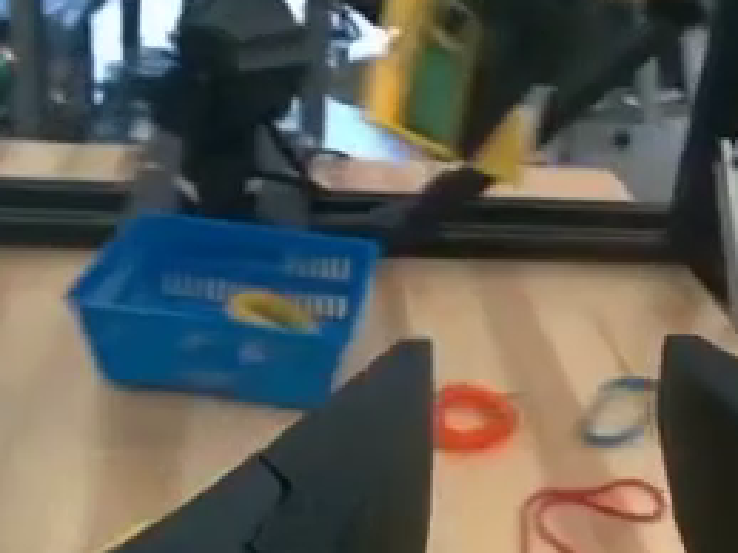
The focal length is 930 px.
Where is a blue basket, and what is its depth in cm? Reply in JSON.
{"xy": [166, 275], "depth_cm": 58.1}
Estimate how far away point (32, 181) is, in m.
0.676
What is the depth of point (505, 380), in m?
0.559
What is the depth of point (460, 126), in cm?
38.6
